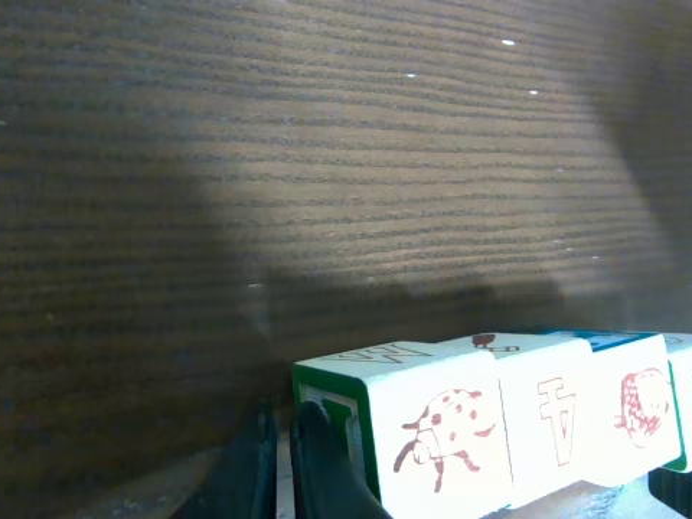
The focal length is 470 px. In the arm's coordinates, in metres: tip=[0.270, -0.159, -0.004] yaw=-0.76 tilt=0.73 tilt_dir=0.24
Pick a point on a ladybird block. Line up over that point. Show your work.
Ladybird block: at (433, 431)
Spot straight below the gripper: (271, 422)
Offset right in the picture ≈ 0.017 m
Offset up in the picture ≈ 0.002 m
Picture right, in the arm's axes = (cos(yaw), sin(yaw)) = (cos(-0.76), sin(-0.76)) = (0.725, -0.689)
Picture up, in the arm's axes = (-sin(yaw), cos(yaw)) = (0.689, 0.725)
Move = offset right * picture right + offset up * picture up = 0.017 * (0.725, -0.689) + 0.002 * (0.689, 0.725) = (0.014, -0.010) m
New position = tip + move = (0.270, -0.159) + (0.014, -0.010) = (0.284, -0.169) m
Distance to move = sqrt(0.014^2 + (-0.010)^2) = 0.017 m
Already lined up (within 0.02 m)? 0.017 < 0.02, so yes
